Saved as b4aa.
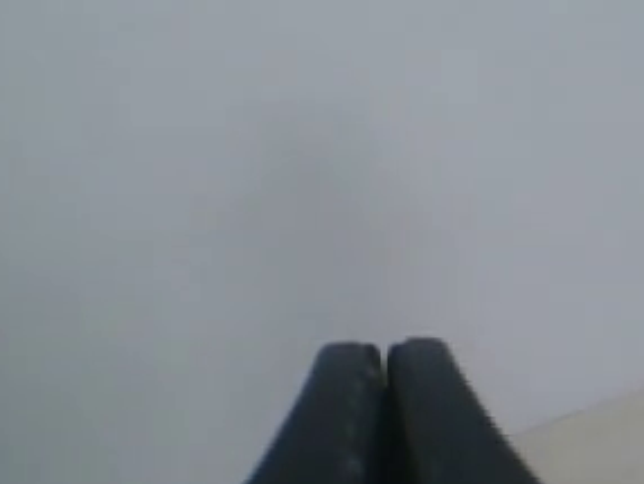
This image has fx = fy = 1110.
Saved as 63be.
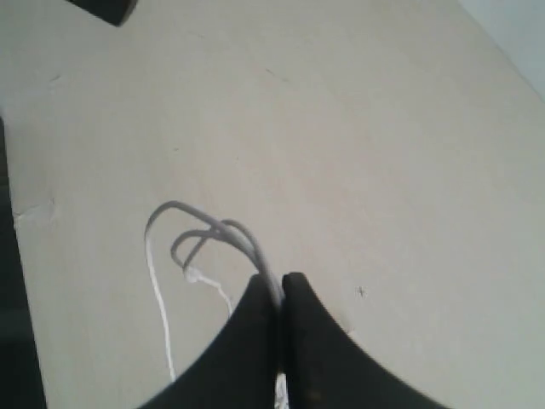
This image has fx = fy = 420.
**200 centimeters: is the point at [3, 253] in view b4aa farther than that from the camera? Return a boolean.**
False

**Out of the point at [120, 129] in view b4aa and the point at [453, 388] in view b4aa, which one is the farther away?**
the point at [120, 129] in view b4aa

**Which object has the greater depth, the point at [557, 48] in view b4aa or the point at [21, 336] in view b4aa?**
The point at [21, 336] in view b4aa, it's more distant.

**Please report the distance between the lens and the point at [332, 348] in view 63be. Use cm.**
7.8 centimeters or so.

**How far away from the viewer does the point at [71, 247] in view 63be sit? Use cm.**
Its depth is about 44.8 centimeters.

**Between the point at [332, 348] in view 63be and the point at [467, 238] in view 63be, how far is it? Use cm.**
About 47.1 centimeters, straight-line.

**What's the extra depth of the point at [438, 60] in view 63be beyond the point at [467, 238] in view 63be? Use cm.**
13.4 centimeters behind.

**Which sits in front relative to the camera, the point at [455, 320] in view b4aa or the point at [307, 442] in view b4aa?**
The point at [307, 442] in view b4aa, by the look of it.

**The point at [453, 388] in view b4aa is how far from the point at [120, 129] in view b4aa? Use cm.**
Roughly 63.1 centimeters in a straight line.

